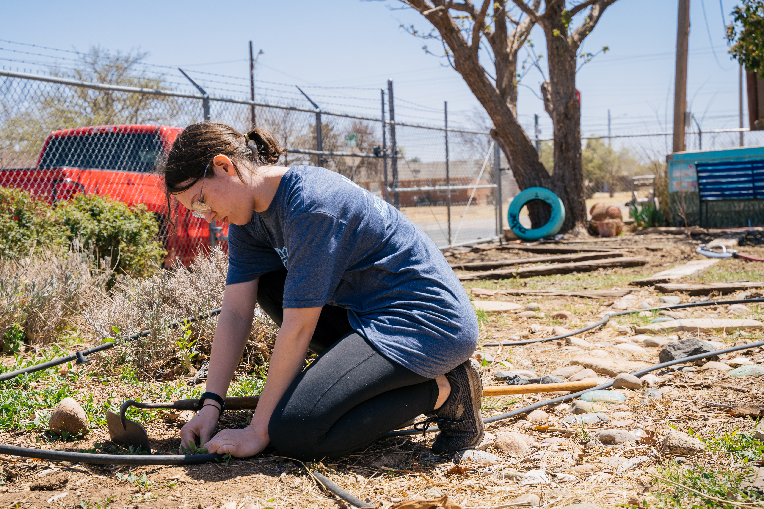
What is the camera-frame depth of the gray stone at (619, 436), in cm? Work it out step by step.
Edge pixels: (596, 437), (640, 435)
True size parallel to the image plane ≈ 15.9 cm
Size in the image = √((640 − 596)² + (437 − 435)²) = 44 px
Focal length ≈ 670 px
Distance = focal length × true size ÷ size in the image = 670 × 15.9 ÷ 44 = 242.1 cm
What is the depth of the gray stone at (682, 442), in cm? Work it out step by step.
Edge pixels: (661, 442), (705, 444)
True size parallel to the image plane ≈ 14.6 cm
Size in the image = √((705 − 661)² + (444 − 442)²) = 44 px
Distance = focal length × true size ÷ size in the image = 670 × 14.6 ÷ 44 = 222.3 cm
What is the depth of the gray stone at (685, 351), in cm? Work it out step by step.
Edge pixels: (659, 350), (716, 348)
True size parallel to the image plane ≈ 28.8 cm
Size in the image = √((716 − 659)² + (350 − 348)²) = 57 px
Distance = focal length × true size ÷ size in the image = 670 × 28.8 ÷ 57 = 338.5 cm
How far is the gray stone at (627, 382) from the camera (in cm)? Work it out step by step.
Edge pixels: (613, 381), (642, 383)
True size parallel to the image plane ≈ 13.1 cm
Size in the image = √((642 − 613)² + (383 − 381)²) = 29 px
Distance = focal length × true size ÷ size in the image = 670 × 13.1 ÷ 29 = 302.7 cm
